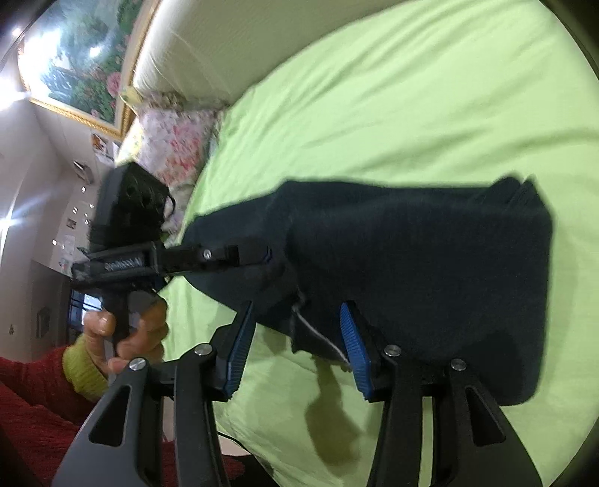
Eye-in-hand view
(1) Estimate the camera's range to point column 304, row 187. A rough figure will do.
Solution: roughly 203 mm
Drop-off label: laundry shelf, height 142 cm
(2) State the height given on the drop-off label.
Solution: 142 cm
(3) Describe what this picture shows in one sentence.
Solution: A person in a red sleeve holds a black gripper device over a dark piece of fabric lying on a light green bed cover, with a floral pillow and a painting in the background.
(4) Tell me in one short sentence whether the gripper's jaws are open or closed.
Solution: The gripper's jaws are open.
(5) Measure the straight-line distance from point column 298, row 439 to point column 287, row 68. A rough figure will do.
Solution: roughly 574 mm
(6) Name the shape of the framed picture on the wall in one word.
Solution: Rectangular
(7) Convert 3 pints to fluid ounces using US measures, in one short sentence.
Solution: Three US pints equal 48 US fluid ounces.
